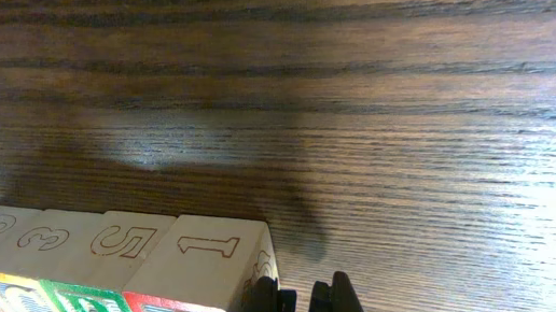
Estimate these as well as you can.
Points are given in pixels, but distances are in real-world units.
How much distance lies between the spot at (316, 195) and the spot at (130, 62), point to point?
5.8cm

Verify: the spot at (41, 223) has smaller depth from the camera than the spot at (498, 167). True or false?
false

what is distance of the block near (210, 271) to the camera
8.9cm

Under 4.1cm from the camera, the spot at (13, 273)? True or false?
false

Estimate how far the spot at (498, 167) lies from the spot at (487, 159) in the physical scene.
0.3cm

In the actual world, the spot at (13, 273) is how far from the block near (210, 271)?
6.2cm

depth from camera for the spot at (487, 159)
7.5cm

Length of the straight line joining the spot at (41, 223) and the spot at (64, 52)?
6.5cm

